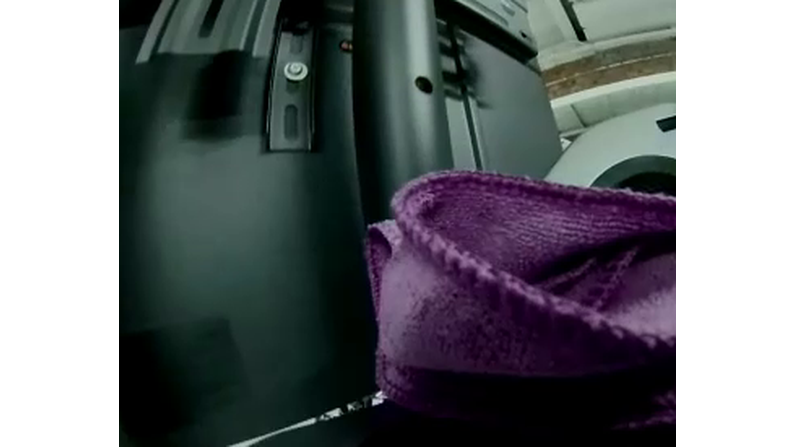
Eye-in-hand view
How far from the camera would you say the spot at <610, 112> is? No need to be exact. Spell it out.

One thousand two hundred sixty-eight millimetres.

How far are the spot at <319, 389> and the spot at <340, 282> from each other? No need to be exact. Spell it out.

Seventy-four millimetres.

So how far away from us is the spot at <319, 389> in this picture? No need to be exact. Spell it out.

One hundred forty-six millimetres.

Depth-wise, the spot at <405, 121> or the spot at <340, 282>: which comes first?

The spot at <405, 121>.

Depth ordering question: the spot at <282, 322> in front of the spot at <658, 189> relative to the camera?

No.

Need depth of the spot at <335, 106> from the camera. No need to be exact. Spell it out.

One hundred ninety-eight millimetres.

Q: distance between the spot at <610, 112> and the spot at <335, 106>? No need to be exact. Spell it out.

One thousand nine hundred seventy-three millimetres.

